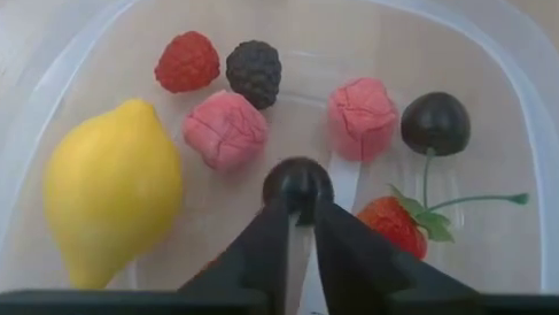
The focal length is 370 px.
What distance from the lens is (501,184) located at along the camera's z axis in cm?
16.5

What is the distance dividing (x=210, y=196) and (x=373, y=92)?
7.7 cm

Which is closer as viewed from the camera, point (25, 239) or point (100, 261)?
point (100, 261)

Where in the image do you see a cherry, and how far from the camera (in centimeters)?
(435,122), 14.3 centimeters

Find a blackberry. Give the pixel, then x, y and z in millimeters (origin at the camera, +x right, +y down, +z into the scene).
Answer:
(254, 70), at (-10, -34, 148)

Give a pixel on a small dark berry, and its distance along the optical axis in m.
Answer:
(296, 178), 0.129 m

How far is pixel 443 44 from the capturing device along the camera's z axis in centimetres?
19.1

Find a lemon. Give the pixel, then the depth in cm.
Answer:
(114, 187), 11.1 cm

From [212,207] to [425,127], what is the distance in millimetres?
89

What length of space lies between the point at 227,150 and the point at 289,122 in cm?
4.3

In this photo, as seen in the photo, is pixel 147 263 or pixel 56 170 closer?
pixel 56 170

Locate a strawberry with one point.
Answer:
(396, 222)

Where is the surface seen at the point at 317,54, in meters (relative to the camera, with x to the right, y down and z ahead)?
(0.018, -0.050, 0.183)

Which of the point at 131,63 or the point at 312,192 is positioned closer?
the point at 312,192

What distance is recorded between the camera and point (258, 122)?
0.14 meters

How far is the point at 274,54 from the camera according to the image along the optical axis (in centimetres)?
15.4

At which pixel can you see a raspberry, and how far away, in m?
(186,61), 0.149 m

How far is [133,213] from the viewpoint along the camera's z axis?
114mm

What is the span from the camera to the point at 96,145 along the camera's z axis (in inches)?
4.45

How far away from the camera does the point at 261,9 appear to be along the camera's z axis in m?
0.19

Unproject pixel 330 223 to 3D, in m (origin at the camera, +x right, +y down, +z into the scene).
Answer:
(0.012, 0.016, 0.089)

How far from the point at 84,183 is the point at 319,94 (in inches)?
4.25

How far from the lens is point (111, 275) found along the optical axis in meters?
0.12
